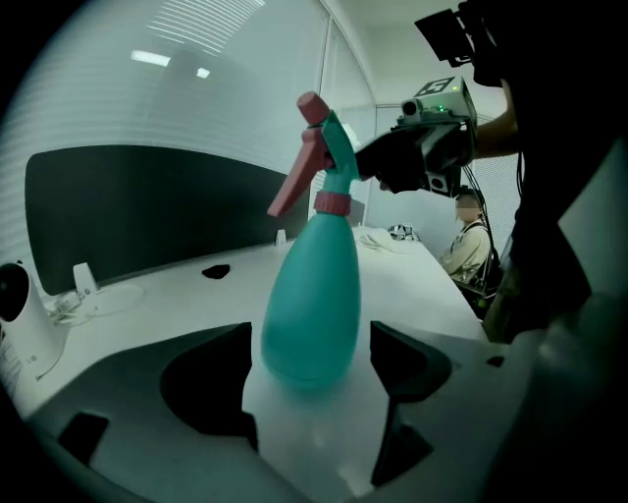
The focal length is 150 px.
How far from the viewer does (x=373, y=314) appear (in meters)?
0.23

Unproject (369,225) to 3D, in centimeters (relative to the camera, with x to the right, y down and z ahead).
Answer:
(65.8, -30.4, 168.4)

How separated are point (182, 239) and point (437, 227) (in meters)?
1.80

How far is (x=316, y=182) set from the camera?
682 millimetres

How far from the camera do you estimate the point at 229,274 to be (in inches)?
11.35

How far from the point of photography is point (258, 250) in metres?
0.46

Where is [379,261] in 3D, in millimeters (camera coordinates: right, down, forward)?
(224, 37, 483)

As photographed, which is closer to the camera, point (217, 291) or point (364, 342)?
point (364, 342)

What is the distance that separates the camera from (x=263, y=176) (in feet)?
1.31

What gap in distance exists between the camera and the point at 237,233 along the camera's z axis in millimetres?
389

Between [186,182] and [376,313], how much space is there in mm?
447

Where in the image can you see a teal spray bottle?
(311,306)

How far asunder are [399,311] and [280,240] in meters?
0.44

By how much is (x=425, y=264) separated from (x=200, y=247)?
722mm

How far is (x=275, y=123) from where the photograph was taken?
1.351 feet

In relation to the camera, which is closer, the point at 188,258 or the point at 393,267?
the point at 188,258

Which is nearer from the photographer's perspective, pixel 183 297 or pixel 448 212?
pixel 183 297

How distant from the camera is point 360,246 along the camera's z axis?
655 millimetres
